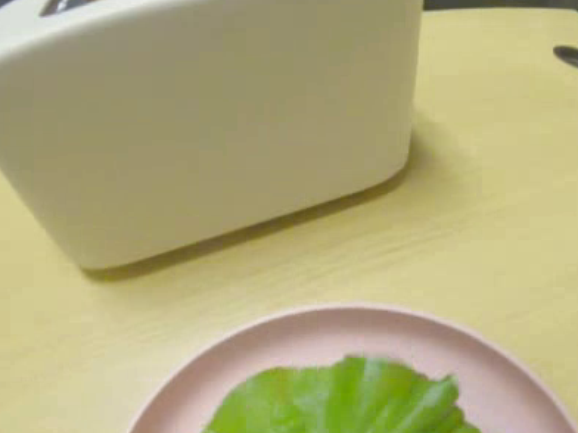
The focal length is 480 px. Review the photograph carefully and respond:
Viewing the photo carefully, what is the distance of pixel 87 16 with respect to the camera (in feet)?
0.504

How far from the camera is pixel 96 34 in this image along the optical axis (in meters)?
0.155

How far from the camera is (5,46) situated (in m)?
0.150

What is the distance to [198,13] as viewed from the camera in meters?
0.163

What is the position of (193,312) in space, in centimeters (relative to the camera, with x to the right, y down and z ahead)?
(-5.1, 5.6, 24.7)

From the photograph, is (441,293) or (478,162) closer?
(441,293)

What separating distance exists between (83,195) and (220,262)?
90 millimetres

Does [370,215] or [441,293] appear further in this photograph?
[370,215]

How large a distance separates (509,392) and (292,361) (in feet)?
0.314

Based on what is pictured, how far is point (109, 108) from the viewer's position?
184 mm

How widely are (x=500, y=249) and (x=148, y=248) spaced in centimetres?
19.9

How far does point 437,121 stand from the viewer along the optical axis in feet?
1.145

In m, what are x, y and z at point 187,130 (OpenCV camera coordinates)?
(-0.045, -0.045, 0.208)

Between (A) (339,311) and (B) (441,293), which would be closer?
(A) (339,311)

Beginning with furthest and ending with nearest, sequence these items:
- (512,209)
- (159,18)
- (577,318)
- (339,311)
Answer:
(512,209), (577,318), (339,311), (159,18)

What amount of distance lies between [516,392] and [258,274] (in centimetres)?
15.0

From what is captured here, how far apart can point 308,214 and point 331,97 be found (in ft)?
0.302

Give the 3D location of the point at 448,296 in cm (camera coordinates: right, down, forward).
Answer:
(8.4, 4.7, 24.2)

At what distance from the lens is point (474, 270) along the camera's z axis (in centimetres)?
25.2

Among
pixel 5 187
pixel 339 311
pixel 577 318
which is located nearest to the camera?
pixel 339 311

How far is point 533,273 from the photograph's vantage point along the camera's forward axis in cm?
24.7

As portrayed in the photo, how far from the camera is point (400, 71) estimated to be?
0.733 ft

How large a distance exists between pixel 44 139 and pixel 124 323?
122mm
